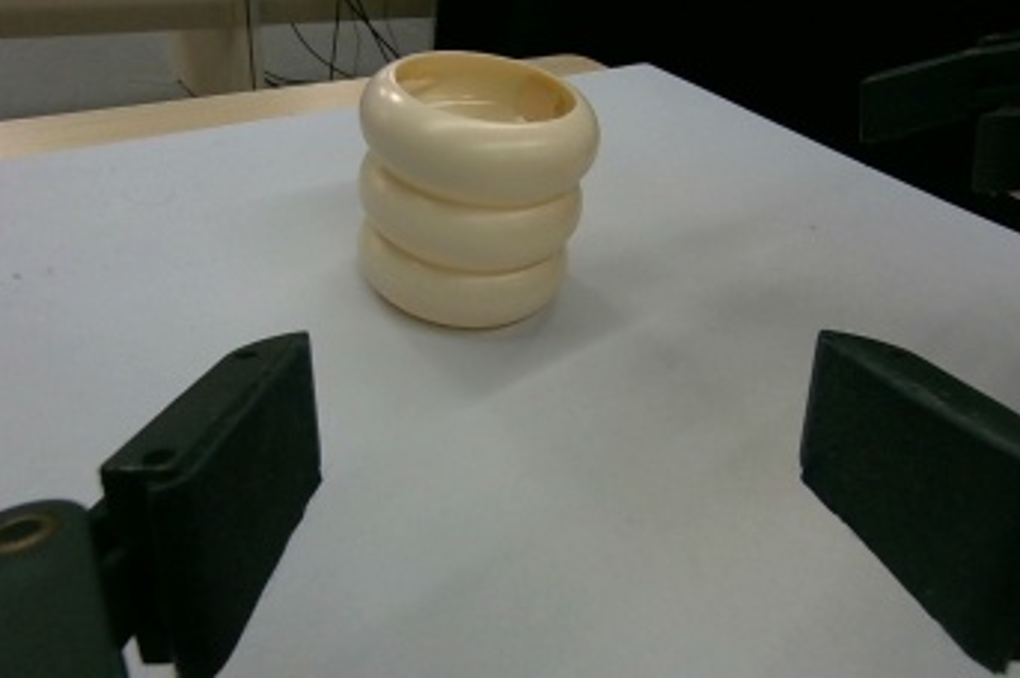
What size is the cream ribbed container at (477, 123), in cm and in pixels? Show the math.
Actual span: about 13.0 cm
Edge pixels: (475, 326), (481, 55)
Span in pixels = sqrt((481 - 475)^2 + (326 - 55)^2) = 271 px
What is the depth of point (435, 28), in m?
1.343
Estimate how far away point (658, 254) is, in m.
0.394
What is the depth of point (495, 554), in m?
0.221
